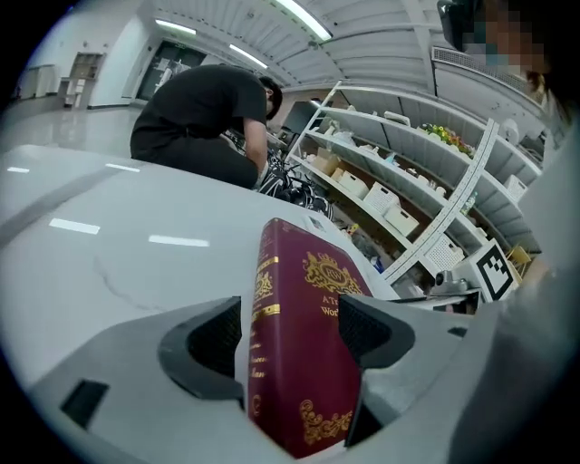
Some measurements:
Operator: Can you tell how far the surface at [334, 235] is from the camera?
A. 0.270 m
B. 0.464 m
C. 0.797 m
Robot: B.
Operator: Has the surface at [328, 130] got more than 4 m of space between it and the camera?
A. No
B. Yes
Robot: A.
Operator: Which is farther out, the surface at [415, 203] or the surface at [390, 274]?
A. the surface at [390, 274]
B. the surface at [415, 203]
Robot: B.
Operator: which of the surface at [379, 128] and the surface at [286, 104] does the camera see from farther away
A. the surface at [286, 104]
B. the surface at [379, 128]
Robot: A.
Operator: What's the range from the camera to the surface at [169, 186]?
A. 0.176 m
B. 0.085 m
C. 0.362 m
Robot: A.
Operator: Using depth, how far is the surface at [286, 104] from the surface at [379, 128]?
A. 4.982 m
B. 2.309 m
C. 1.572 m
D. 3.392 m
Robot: D.
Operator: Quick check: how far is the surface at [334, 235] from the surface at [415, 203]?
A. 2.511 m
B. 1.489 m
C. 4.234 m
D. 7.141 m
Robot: B.
